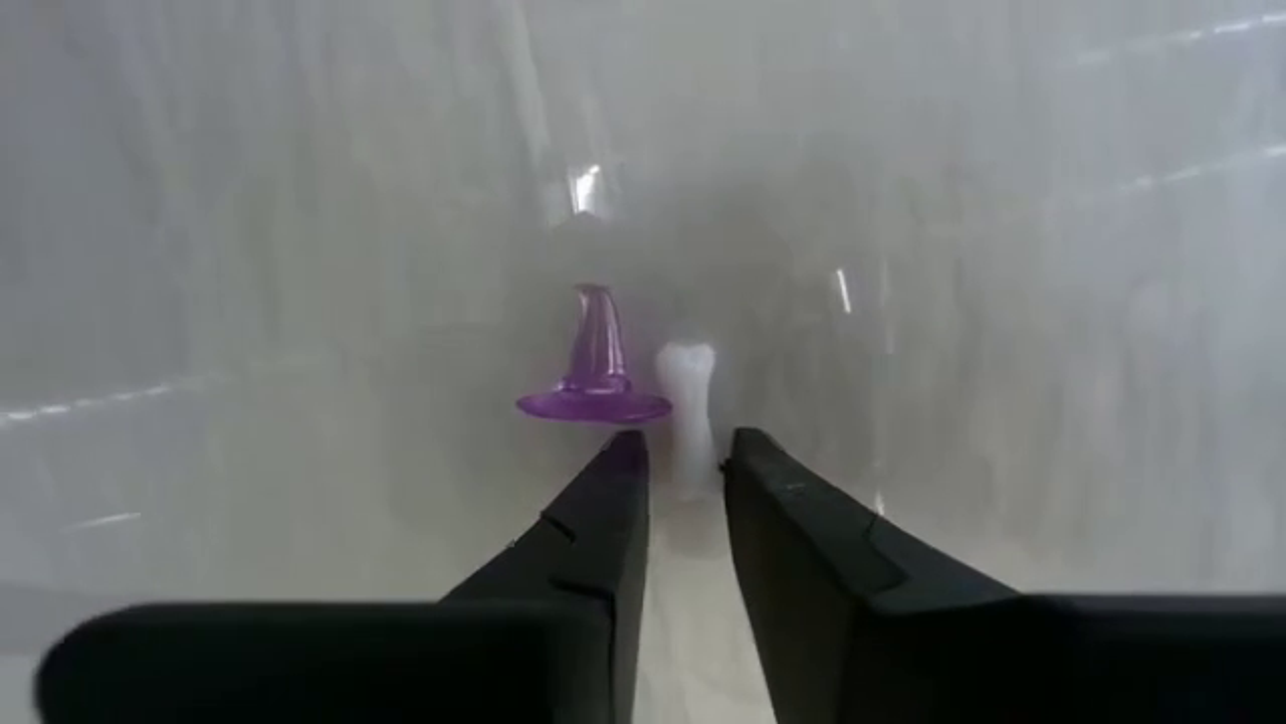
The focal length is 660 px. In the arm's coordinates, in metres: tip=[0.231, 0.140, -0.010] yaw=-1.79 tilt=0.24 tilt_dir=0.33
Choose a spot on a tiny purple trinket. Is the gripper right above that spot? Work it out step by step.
Tiny purple trinket: at (591, 395)
Spot straight below the gripper: (702, 472)
Error right in the image ~ -0.017 m
Error up in the image ~ 0.015 m
Image right, in the arm's axes = (cos(yaw), sin(yaw)) = (cos(-1.79), sin(-1.79)) = (-0.217, -0.976)
Image up, in the arm's axes = (-sin(yaw), cos(yaw)) = (0.976, -0.217)
Move = error right * image right + error up * image up = -0.017 * (-0.217, -0.976) + 0.015 * (0.976, -0.217) = (0.018, 0.013) m
Target = tip + move = (0.231, 0.140) + (0.018, 0.013) = (0.249, 0.153) m
Distance to move = sqrt(0.018**2 + 0.013**2) = 0.022 m
Lined up (within 0.02 m)? 0.022 >= 0.02, so no
